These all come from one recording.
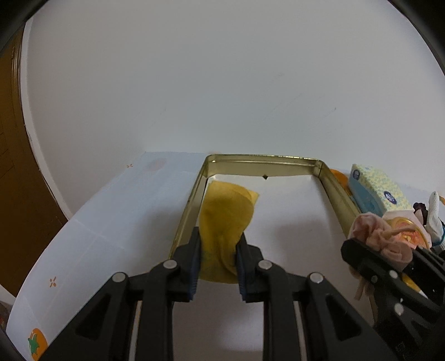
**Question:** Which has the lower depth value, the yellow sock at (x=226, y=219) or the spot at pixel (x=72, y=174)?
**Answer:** Pretty sure it's the yellow sock at (x=226, y=219).

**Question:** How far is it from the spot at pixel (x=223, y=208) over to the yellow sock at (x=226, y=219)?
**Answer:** About 0.6 cm, straight-line.

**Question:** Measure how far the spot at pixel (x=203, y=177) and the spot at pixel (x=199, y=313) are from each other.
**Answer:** 16.7 cm

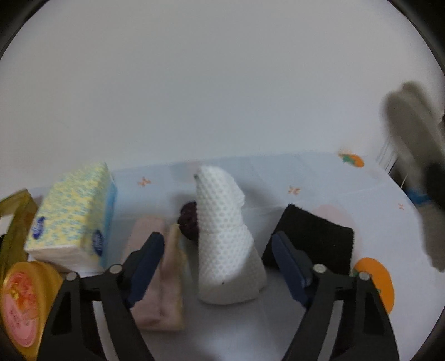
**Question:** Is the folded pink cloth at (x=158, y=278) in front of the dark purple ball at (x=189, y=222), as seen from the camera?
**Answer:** yes

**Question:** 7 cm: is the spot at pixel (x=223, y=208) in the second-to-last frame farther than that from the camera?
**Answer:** yes

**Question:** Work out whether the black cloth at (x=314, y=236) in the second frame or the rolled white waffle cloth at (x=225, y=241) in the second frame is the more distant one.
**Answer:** The more distant is the black cloth.

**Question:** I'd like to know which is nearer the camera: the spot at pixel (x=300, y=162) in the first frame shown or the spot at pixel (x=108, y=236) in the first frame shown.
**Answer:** I'd say the spot at pixel (x=108, y=236) in the first frame shown.

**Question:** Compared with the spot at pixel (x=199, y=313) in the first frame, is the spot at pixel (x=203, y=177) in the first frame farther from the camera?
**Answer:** yes

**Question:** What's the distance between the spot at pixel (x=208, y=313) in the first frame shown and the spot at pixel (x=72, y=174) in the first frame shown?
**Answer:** Looks like 78.6 cm.

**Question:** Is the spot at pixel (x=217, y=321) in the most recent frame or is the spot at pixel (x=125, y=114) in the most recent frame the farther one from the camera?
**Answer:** Farther: the spot at pixel (x=125, y=114) in the most recent frame

